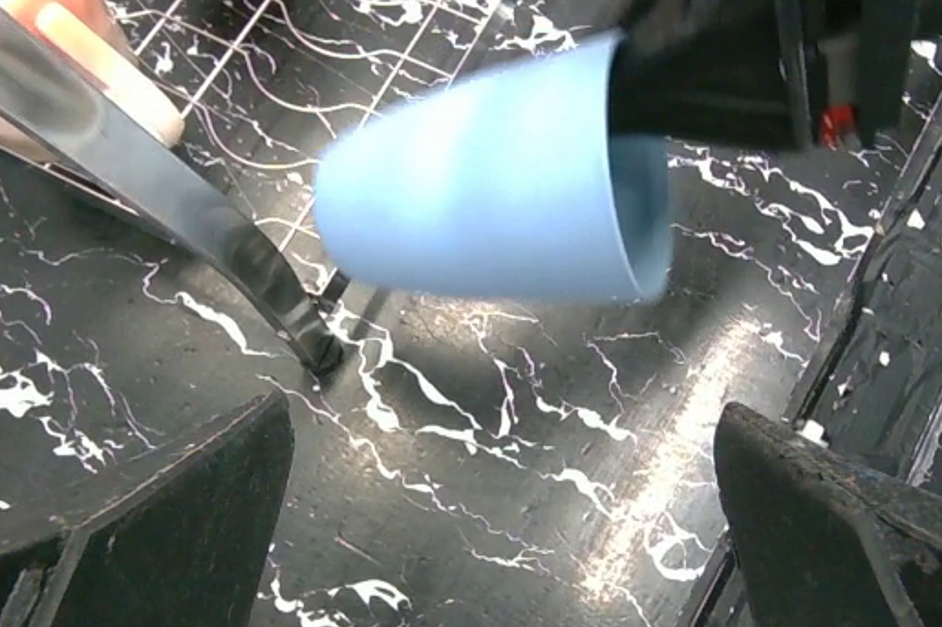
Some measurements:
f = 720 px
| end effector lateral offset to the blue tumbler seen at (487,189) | Left by 4 mm. |
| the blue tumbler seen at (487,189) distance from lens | 195 mm. |
